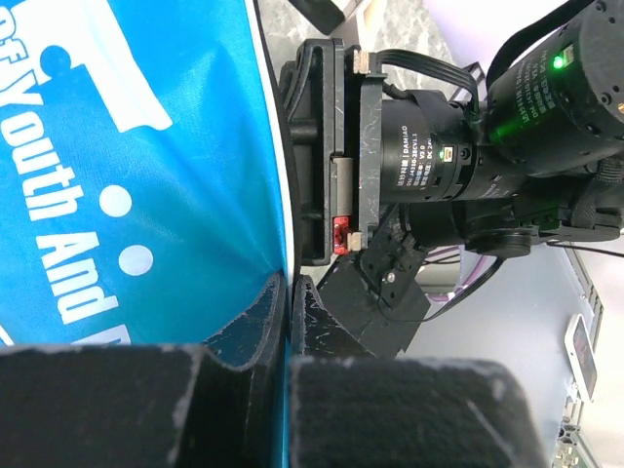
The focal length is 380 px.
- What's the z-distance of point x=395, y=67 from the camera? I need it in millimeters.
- about 433 millimeters
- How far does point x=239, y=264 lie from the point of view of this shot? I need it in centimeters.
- about 15.3 centimeters
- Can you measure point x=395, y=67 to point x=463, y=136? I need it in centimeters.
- about 28.0 centimeters
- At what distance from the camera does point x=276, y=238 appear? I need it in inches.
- about 5.6 inches
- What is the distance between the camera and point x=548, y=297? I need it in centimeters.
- about 61.6 centimeters
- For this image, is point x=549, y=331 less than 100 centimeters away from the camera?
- yes
